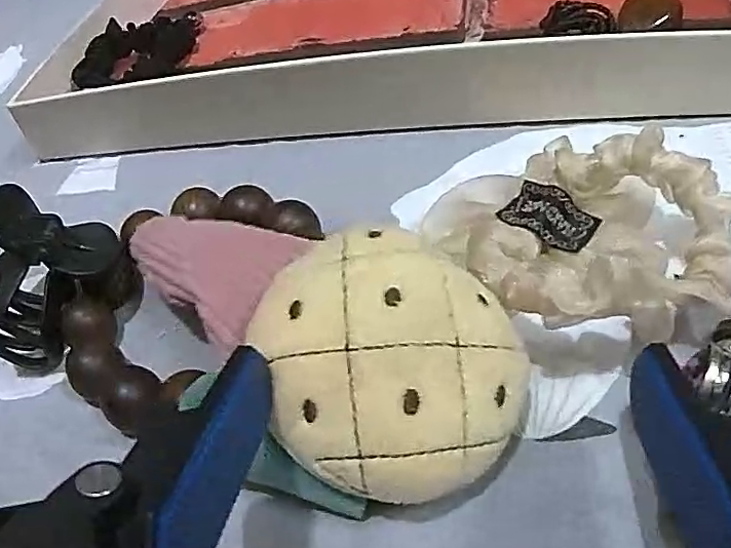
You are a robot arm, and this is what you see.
The plush ball @ x=389, y=381 measures 5.9cm across.
Relative to the camera, the plush ball @ x=389, y=381 sits at a depth of 11.5cm.
